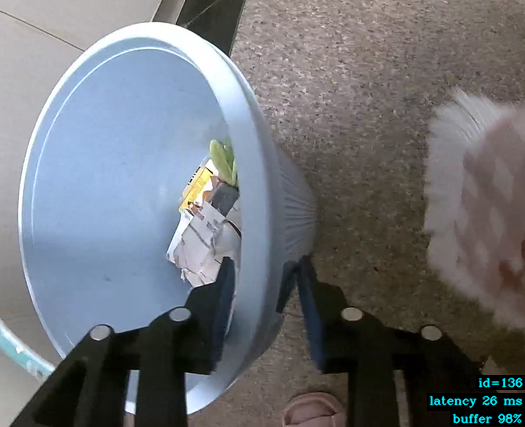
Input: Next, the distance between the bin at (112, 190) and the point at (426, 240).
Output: about 36.5 cm
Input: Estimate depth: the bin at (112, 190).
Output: about 24.8 cm
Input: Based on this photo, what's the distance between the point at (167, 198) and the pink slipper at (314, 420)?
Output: about 39.1 cm
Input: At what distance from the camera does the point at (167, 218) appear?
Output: about 32.5 cm
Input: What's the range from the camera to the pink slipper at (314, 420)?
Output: about 31.6 cm
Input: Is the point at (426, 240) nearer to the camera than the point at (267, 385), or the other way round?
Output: the point at (426, 240)
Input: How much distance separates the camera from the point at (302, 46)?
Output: about 33.8 cm
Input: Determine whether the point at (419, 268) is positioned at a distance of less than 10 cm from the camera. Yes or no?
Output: no
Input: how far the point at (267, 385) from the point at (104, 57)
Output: about 44.8 cm
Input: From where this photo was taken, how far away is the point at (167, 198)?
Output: about 31.5 cm
